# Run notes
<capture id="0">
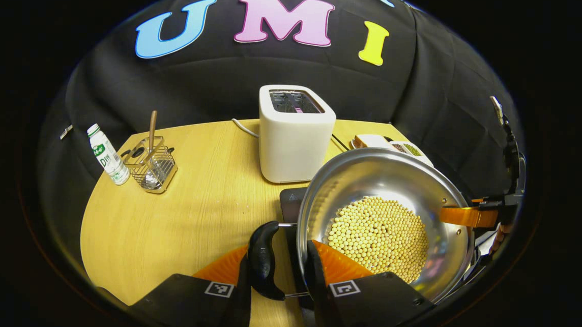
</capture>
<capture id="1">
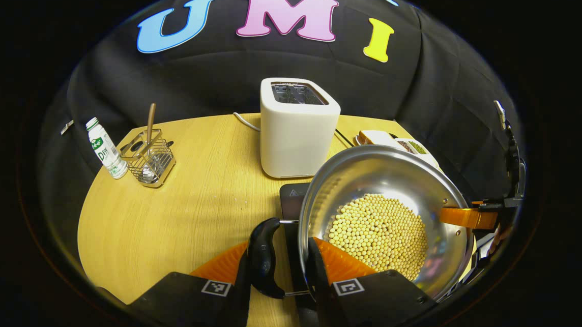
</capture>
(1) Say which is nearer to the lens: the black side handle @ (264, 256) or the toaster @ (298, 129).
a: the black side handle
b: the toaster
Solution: a
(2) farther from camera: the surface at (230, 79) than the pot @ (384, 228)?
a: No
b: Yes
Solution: b
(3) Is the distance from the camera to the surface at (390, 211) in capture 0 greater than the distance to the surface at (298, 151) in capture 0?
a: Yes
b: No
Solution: b
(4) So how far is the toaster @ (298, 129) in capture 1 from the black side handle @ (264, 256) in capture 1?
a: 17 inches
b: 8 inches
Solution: b
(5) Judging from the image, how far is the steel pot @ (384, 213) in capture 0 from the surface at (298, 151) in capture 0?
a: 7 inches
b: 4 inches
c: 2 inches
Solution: a
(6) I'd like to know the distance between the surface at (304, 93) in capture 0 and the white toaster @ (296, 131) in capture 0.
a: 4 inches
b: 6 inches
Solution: b
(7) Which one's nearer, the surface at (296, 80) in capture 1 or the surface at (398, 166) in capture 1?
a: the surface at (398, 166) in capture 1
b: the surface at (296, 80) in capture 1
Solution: a
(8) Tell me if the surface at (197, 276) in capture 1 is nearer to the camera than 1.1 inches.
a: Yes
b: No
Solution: b
